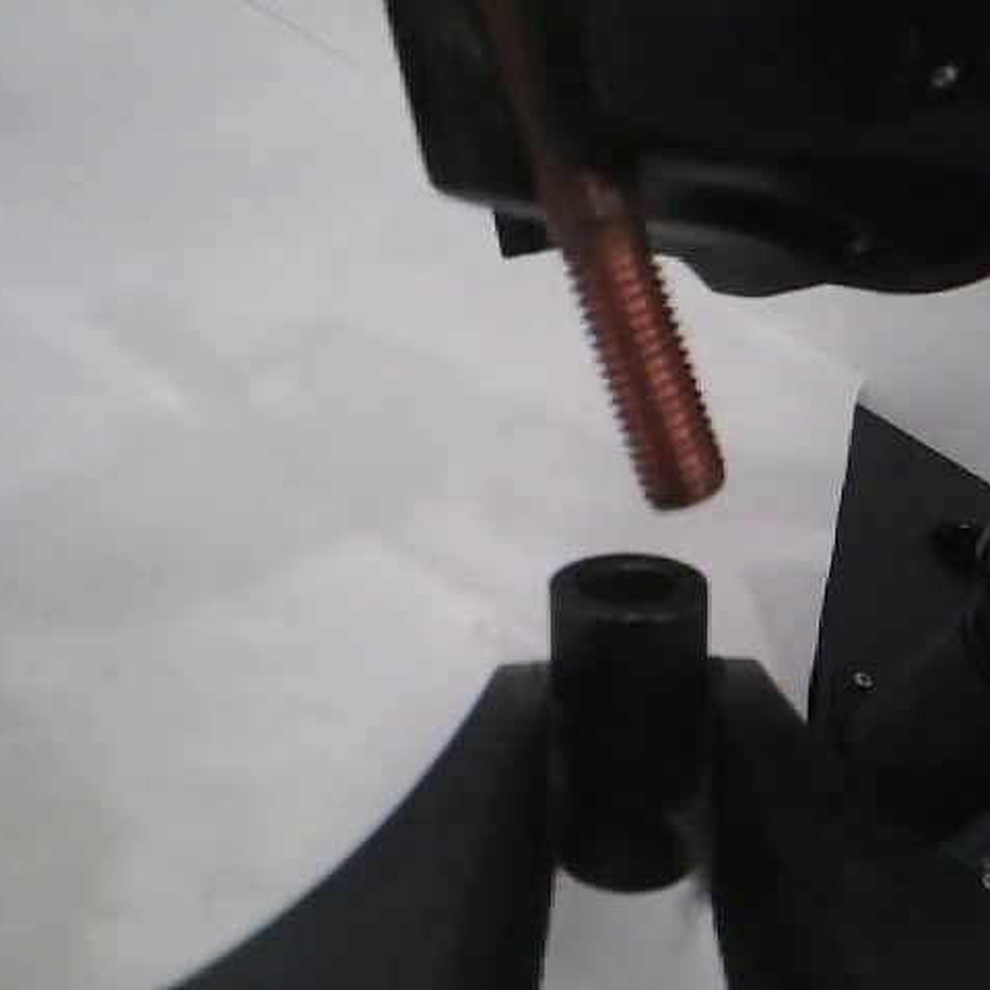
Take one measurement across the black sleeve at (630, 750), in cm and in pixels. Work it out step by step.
True span: about 3.5 cm
Edge pixels: (630, 555), (630, 892)
Span in pixels = 892 - 555 = 337 px
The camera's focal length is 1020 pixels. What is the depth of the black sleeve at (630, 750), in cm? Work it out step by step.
Distance from the camera = focal length * true span / span in pixels = 1020 * 3.5 / 337 = 10.6 cm
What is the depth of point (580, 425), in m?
0.537
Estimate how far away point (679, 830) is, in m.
0.108
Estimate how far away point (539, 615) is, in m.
0.429
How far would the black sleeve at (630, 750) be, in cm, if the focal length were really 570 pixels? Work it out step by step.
Distance from the camera = focal length * true span / span in pixels = 570 * 3.5 / 337 = 5.9 cm
